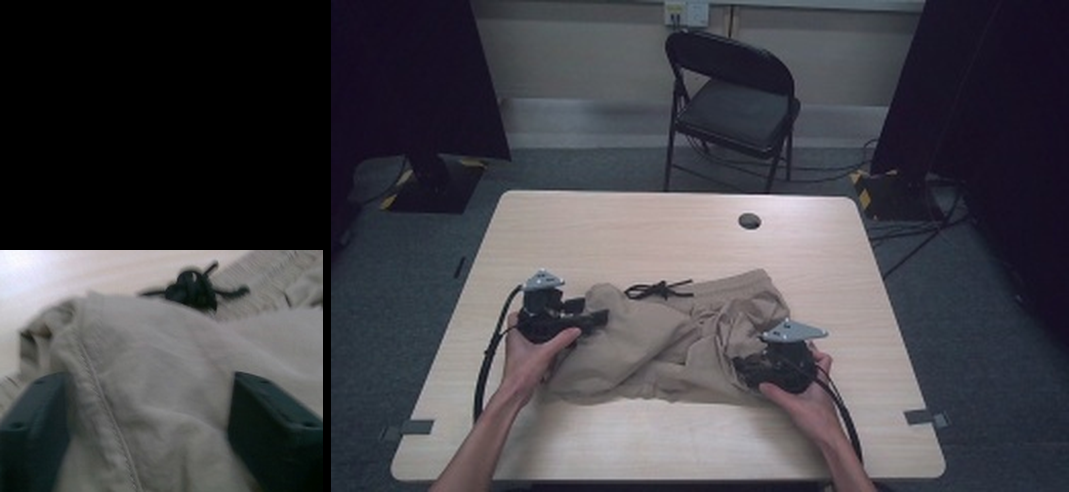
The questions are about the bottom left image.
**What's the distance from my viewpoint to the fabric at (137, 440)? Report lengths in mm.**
Roughly 102 mm from the viewpoint.

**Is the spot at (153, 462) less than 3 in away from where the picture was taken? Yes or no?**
no

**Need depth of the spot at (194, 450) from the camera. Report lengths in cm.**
Maybe 10.4 cm.

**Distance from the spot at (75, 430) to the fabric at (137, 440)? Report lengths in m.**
The distance is about 0.022 m.

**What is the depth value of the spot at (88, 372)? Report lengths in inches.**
I'd say 4.7 in.

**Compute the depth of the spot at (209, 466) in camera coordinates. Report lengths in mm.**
I'd estimate 101 mm.

